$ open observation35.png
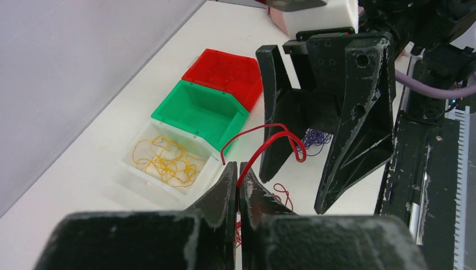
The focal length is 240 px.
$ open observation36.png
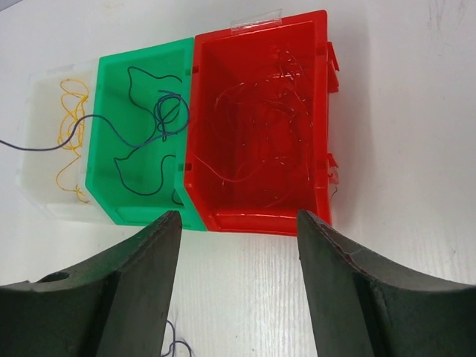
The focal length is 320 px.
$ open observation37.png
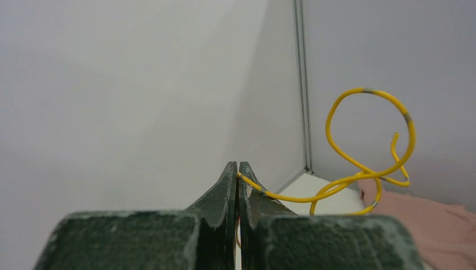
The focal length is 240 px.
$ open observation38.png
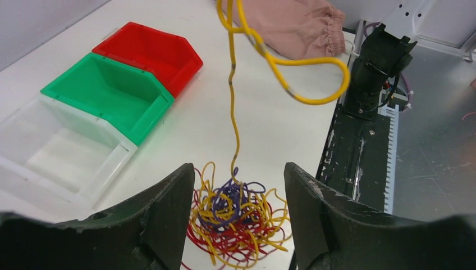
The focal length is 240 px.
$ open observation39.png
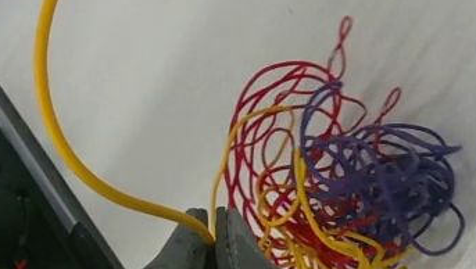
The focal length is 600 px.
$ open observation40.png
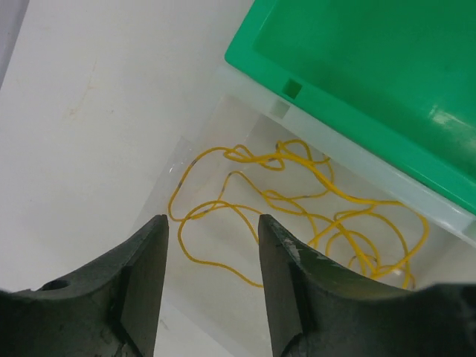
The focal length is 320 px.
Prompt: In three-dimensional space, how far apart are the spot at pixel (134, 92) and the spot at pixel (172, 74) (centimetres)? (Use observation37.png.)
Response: 10.8 cm

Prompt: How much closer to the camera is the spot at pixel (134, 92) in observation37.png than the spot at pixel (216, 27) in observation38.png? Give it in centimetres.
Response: 10.8 cm

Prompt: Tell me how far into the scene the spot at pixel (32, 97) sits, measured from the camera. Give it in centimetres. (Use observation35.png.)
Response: 53.5 cm

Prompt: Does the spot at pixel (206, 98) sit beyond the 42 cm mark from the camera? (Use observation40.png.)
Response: No

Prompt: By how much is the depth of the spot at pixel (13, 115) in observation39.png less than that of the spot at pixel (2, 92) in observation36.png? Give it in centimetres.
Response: 7.6 cm

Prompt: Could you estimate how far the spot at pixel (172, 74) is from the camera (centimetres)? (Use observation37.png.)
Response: 61.7 cm

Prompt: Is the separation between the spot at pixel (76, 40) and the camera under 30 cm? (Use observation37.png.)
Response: No

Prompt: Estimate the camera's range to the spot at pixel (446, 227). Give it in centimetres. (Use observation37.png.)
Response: 65.2 cm

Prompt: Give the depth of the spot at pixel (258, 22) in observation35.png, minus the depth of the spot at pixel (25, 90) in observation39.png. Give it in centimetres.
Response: 32.1 cm

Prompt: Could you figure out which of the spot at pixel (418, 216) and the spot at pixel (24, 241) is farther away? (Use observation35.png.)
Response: The spot at pixel (24, 241)

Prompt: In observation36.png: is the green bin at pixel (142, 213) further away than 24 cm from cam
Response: Yes

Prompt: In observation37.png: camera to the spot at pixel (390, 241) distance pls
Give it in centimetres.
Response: 3.1 cm

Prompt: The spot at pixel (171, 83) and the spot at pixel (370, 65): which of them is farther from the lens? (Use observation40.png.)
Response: The spot at pixel (171, 83)

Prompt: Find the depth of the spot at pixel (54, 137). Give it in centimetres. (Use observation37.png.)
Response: 47.4 cm

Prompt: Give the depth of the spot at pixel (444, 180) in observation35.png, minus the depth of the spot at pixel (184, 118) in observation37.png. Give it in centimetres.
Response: -21.7 cm

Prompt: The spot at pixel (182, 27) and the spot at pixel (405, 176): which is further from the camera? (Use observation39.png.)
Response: The spot at pixel (182, 27)

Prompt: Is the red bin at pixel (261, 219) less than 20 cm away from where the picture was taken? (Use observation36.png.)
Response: No

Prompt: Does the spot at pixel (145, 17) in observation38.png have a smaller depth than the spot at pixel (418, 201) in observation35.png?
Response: No

